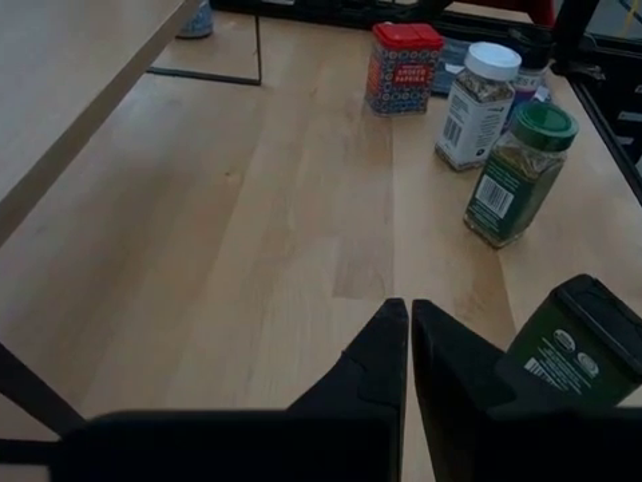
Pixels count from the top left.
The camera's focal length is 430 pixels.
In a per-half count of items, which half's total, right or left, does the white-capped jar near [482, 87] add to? right
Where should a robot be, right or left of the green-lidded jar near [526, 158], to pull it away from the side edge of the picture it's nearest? left
